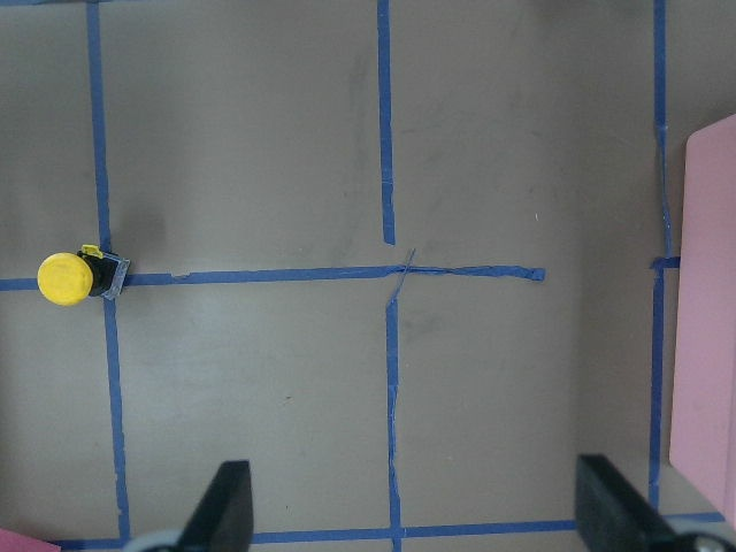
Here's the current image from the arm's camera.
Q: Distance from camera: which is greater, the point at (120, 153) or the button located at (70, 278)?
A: point at (120, 153)
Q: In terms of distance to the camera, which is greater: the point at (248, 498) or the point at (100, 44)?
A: point at (100, 44)
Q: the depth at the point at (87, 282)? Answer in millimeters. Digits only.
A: 385
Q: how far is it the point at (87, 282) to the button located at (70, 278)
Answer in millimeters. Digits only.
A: 11
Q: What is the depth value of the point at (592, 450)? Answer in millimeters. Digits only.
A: 476
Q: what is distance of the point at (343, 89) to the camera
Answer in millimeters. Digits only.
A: 448
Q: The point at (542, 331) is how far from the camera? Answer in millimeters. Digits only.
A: 467
